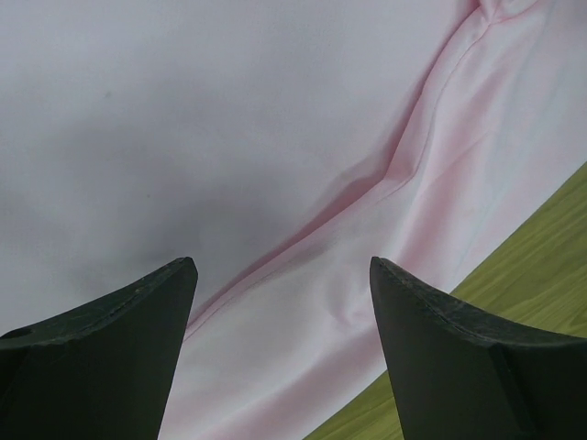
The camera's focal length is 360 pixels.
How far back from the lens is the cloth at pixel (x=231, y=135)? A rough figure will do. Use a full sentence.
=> The cloth at pixel (x=231, y=135) appears at a camera distance of 6 in.
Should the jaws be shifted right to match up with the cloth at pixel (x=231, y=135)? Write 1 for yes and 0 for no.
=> 0
